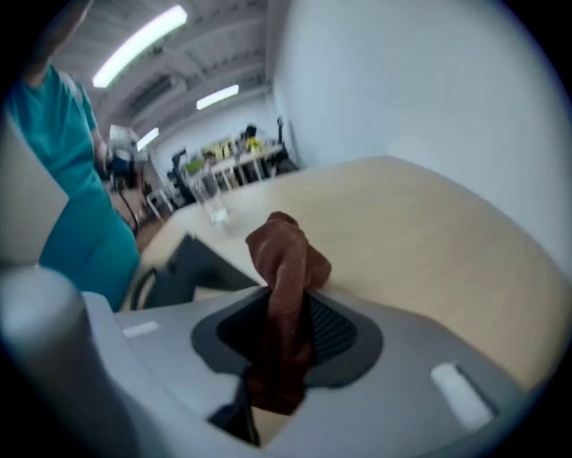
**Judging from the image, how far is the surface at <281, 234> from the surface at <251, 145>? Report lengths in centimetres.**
Best guess: 164.6 centimetres.

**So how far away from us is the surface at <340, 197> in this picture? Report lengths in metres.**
0.288 metres, roughly.

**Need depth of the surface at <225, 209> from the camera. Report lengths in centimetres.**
Approximately 37.0 centimetres.

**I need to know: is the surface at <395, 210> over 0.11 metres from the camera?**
Yes.

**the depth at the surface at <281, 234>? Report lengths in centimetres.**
The depth is 11.3 centimetres.

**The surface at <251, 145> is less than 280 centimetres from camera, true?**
Yes.

